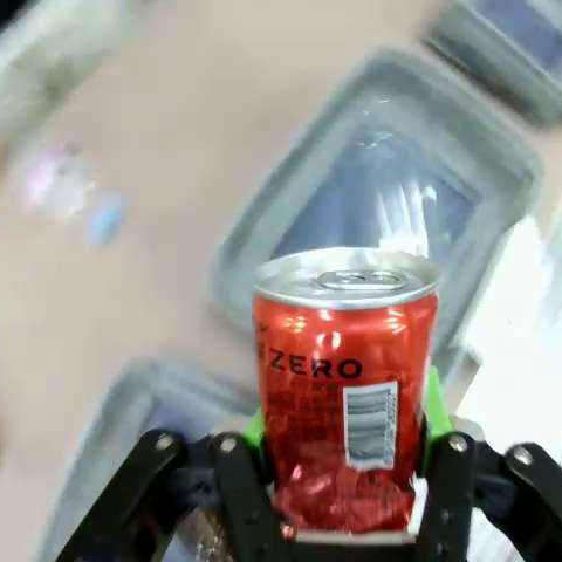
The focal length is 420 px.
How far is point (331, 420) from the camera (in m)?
0.109
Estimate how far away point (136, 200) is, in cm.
43.5
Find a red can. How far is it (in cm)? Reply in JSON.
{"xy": [345, 315], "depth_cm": 10.2}
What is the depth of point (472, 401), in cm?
44.4
